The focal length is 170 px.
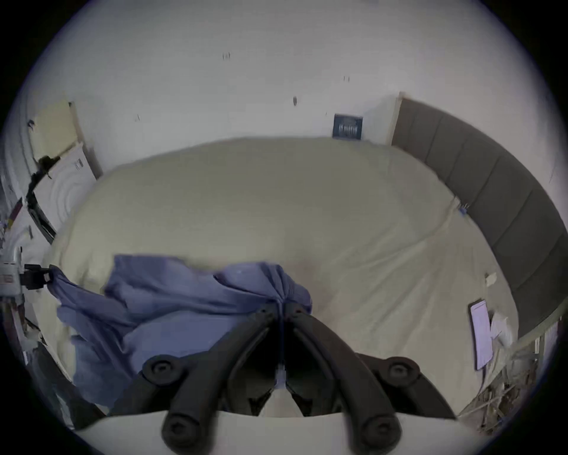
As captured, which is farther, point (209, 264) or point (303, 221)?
point (303, 221)

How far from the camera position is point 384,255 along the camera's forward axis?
28.6 cm

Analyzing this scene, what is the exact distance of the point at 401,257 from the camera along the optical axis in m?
0.278

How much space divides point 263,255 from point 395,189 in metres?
0.428

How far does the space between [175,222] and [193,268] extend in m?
0.153

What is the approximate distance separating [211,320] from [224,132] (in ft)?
3.071

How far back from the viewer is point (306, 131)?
83.7cm

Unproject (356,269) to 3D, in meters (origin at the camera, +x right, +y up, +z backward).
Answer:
(0.126, -0.073, -0.271)

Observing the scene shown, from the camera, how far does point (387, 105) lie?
2.255ft

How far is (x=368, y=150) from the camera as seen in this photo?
26.36 inches

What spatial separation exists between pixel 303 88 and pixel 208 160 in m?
0.600

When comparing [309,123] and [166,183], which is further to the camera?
[309,123]

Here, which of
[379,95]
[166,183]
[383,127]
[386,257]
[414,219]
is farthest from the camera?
[383,127]

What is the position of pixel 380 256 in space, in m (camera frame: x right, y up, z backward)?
(0.184, -0.054, -0.285)

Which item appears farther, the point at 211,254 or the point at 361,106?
the point at 361,106

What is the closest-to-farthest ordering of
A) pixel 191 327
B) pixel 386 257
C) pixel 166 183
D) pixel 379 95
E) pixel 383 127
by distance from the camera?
1. pixel 191 327
2. pixel 386 257
3. pixel 166 183
4. pixel 379 95
5. pixel 383 127

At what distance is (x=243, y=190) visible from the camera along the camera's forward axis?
43.7cm

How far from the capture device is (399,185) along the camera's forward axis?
0.444 m

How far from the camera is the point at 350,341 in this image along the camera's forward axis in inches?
7.67

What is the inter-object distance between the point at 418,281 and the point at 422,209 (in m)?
0.233

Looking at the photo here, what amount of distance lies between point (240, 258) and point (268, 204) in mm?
153

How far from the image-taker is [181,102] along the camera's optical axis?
2.105 feet

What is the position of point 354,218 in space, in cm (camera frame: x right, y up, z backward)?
(15.7, 2.0, -35.3)
